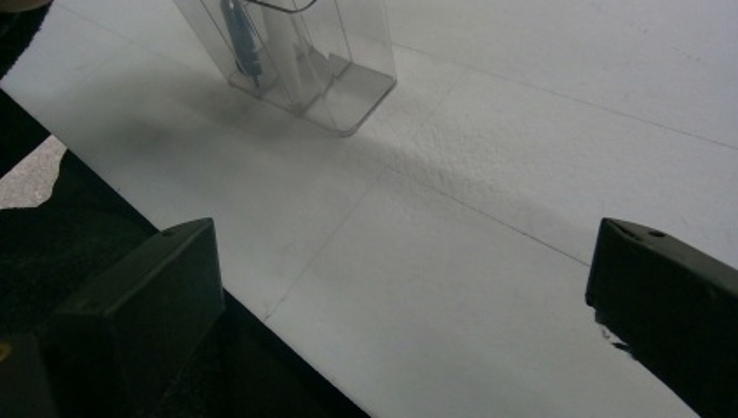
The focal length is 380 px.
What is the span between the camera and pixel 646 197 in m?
0.181

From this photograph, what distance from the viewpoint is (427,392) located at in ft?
0.517

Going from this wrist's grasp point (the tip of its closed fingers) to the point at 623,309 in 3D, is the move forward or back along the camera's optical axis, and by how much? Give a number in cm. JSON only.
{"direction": "back", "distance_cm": 3.0}

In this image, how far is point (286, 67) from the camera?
0.208m

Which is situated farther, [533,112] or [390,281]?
[533,112]

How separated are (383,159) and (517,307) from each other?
4.25 inches

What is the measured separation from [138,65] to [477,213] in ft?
1.051

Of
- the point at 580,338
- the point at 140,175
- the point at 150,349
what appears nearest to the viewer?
the point at 150,349

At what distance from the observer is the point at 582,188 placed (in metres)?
0.189

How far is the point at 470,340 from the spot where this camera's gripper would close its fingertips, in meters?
0.080

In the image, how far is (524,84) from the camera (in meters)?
0.230

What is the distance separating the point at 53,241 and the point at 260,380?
202 millimetres

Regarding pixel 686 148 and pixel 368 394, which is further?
pixel 686 148

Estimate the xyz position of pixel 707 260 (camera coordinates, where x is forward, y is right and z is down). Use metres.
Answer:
(0.070, 0.063, 0.009)

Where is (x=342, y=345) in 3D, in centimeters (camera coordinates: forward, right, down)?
(17.4, -1.2, 6.3)

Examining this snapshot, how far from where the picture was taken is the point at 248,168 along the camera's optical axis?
0.243m

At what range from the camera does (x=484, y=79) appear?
0.238m

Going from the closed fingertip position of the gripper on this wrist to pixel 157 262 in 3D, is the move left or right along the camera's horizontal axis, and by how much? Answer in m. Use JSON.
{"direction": "left", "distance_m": 0.048}

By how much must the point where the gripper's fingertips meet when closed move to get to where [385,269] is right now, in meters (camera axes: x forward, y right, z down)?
(0.076, 0.000, 0.021)

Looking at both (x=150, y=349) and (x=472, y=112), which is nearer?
(x=150, y=349)

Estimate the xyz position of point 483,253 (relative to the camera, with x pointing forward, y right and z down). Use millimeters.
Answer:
(183, 56, 21)

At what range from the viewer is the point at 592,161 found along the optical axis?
196 millimetres

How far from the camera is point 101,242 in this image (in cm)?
24.8

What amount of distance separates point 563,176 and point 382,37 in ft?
0.416

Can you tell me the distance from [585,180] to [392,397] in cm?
14.2

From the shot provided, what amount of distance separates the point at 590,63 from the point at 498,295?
15.9 cm

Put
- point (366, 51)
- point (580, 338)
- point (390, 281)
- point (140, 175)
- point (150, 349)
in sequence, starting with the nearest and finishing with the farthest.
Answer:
point (150, 349)
point (580, 338)
point (390, 281)
point (366, 51)
point (140, 175)
